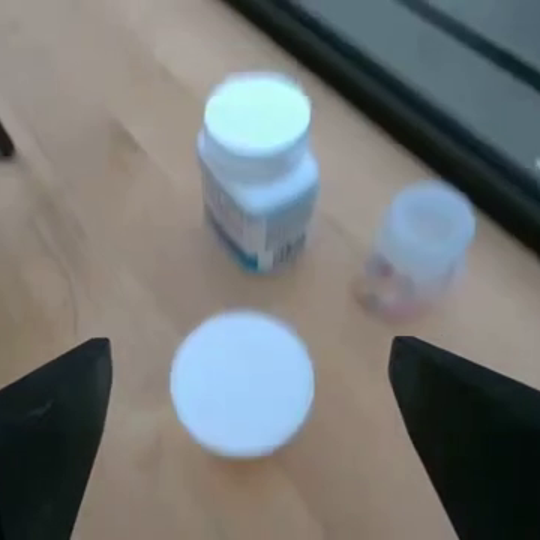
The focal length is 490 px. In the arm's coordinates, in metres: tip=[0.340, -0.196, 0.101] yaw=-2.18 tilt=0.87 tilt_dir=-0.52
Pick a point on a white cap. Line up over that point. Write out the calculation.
White cap: at (242, 374)
Going straight down, the gripper lands at: (252, 400)
Offset right in the picture ≈ -0.003 m
Offset up in the picture ≈ 0.008 m
Picture right, in the arm's axes = (cos(yaw), sin(yaw)) = (cos(-2.18), sin(-2.18)) = (-0.572, -0.820)
Picture up, in the arm's axes = (-sin(yaw), cos(yaw)) = (0.820, -0.572)
Move = offset right * picture right + offset up * picture up = -0.003 * (-0.572, -0.820) + 0.008 * (0.820, -0.572) = (0.008, -0.002) m
Goal = tip + move = (0.340, -0.196) + (0.008, -0.002) = (0.348, -0.198) m
Length of the move = sqrt(0.008^2 + (-0.002)^2) = 0.008 m
Lined up before the move (within 0.02 m)? 0.008 < 0.02, so yes
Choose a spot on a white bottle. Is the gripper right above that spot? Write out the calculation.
White bottle: at (258, 165)
Going straight down, the gripper lands at: (252, 400)
Offset right in the picture ≈ 0.006 m
Offset up in the picture ≈ 0.080 m
Picture right, in the arm's axes = (cos(yaw), sin(yaw)) = (cos(-2.18), sin(-2.18)) = (-0.572, -0.820)
Picture up, in the arm's axes = (-sin(yaw), cos(yaw)) = (0.820, -0.572)
Move = offset right * picture right + offset up * picture up = 0.006 * (-0.572, -0.820) + 0.080 * (0.820, -0.572) = (0.062, -0.051) m
Goal = tip + move = (0.340, -0.196) + (0.062, -0.051) = (0.402, -0.247) m
Length of the move = sqrt(0.062^2 + (-0.051)^2) = 0.080 m
Lined up (within 0.02 m)? 0.080 >= 0.02, so no
